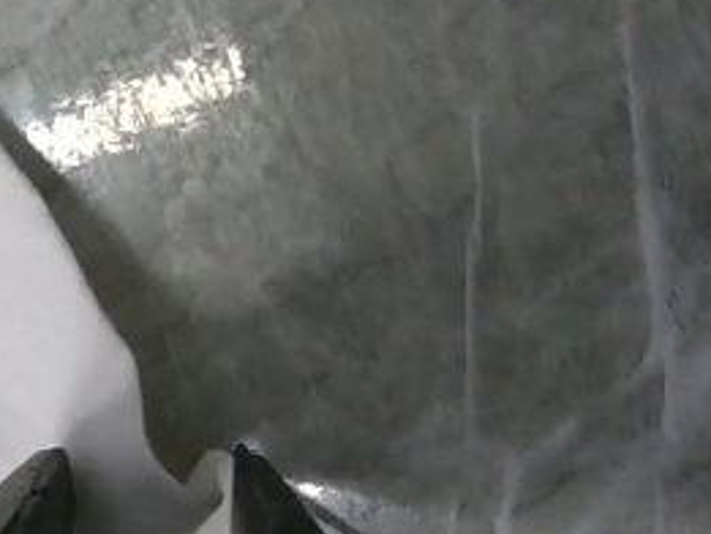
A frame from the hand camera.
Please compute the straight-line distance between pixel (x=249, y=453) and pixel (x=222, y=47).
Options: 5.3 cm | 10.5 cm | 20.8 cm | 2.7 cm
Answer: 5.3 cm
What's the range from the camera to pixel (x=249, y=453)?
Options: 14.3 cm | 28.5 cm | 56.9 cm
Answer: 14.3 cm
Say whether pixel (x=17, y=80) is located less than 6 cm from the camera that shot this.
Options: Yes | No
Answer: No
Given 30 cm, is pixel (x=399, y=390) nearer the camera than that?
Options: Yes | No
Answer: Yes
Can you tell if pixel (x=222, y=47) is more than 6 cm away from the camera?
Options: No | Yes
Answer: Yes
